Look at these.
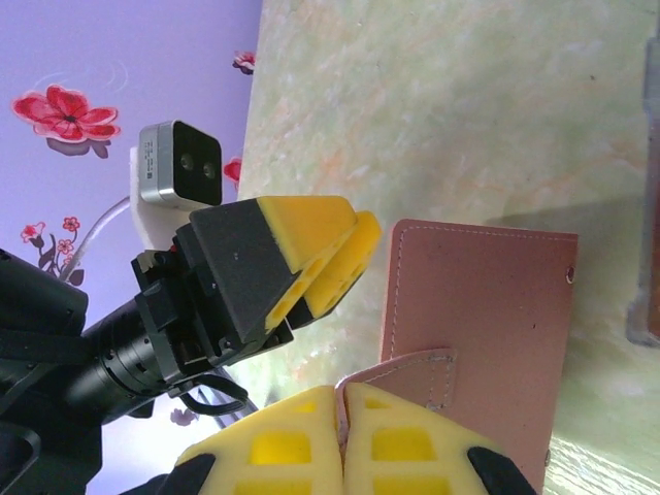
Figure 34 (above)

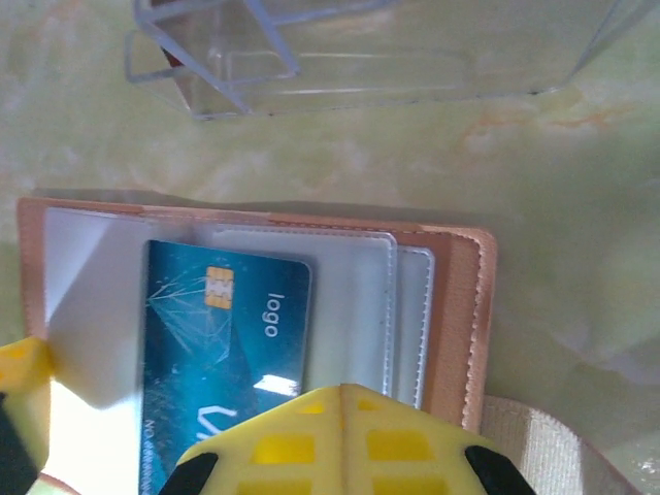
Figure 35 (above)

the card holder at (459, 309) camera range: 3.9 inches.
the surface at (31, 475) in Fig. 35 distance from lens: 4.8 inches.
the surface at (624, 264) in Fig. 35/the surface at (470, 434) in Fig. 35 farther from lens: The surface at (624, 264) in Fig. 35.
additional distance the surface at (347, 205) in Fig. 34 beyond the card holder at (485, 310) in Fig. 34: 1.4 inches.
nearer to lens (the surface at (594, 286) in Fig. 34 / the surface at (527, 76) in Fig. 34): The surface at (594, 286) in Fig. 34.
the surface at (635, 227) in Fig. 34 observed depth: 6.7 inches.
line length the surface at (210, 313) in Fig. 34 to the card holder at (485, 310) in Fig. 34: 4.5 inches.
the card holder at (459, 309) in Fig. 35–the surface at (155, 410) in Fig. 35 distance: 3.7 inches.
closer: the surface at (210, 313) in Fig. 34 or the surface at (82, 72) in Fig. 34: The surface at (210, 313) in Fig. 34.
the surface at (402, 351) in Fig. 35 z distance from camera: 4.1 inches.
